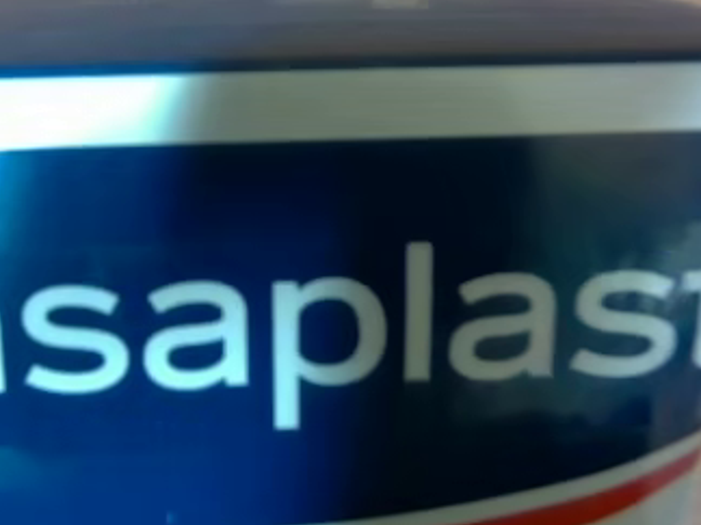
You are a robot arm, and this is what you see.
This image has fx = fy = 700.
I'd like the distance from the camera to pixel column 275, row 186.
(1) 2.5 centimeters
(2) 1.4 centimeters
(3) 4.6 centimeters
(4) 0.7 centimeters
(3) 4.6 centimeters
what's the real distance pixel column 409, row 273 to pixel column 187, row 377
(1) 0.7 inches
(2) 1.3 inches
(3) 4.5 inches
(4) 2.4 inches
(1) 0.7 inches
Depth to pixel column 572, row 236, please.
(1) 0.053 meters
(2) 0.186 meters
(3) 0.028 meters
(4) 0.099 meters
(1) 0.053 meters
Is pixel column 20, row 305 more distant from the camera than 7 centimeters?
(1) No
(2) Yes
(1) No
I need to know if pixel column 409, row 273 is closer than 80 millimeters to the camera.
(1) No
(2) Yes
(2) Yes
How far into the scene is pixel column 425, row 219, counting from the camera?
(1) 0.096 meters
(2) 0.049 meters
(2) 0.049 meters
